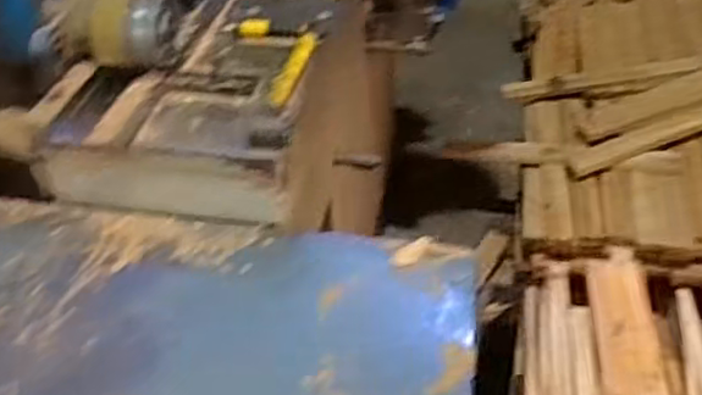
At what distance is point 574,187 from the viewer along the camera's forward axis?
1.836 metres

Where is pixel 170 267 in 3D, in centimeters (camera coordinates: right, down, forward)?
(-22.5, 8.5, 94.4)

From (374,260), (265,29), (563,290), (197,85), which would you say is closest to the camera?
(563,290)

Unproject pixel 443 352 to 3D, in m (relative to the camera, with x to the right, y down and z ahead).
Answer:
(0.091, 0.158, 0.841)

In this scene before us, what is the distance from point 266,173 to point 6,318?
34.6 cm

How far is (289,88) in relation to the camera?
100.8 centimetres

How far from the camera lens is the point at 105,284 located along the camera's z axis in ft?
3.010

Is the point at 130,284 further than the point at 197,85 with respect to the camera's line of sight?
No

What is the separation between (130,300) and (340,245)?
0.258m

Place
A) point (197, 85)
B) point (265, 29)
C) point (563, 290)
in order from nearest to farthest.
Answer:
point (563, 290), point (197, 85), point (265, 29)

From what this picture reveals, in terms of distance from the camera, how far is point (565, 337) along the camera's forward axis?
789 millimetres

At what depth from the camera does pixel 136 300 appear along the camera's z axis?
898 mm

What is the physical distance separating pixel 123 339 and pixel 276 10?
0.659m

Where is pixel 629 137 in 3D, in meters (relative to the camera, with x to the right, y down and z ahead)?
(0.647, -0.151, 1.918)

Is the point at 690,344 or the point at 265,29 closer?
the point at 690,344

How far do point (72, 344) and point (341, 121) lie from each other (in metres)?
0.653

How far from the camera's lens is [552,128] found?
2.014m

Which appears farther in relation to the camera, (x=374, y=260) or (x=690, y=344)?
(x=374, y=260)

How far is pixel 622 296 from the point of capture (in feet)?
2.691

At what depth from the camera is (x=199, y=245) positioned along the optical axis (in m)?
0.972

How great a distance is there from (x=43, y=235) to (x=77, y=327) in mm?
182

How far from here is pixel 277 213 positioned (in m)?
0.995

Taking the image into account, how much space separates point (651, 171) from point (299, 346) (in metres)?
1.253
